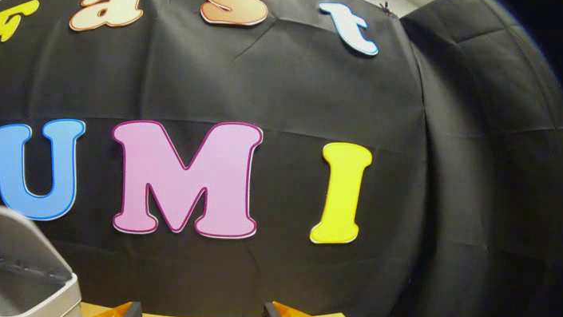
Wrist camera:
For this image, determine the depth of the surface at [188, 277].
57.2 centimeters
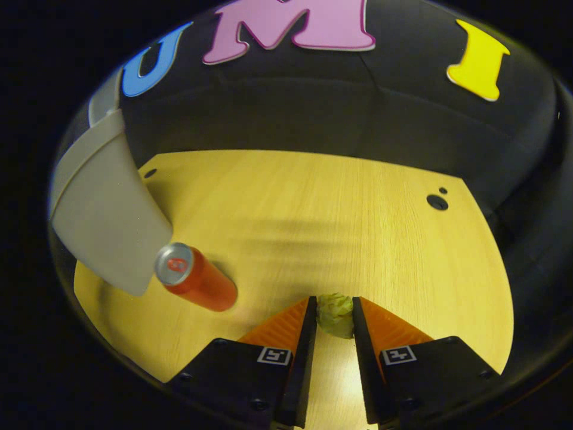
For this image, determine the depth of the yellow-green crumpled paper @ [336, 315].
11.4 centimeters
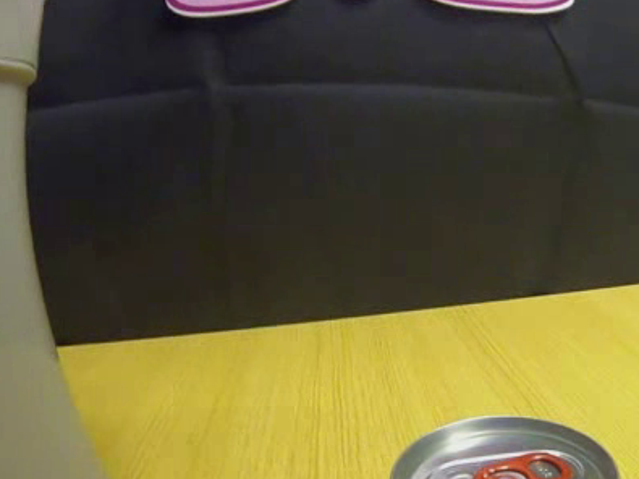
For this image, determine the depth of the surface at [165, 466].
31.2 centimeters
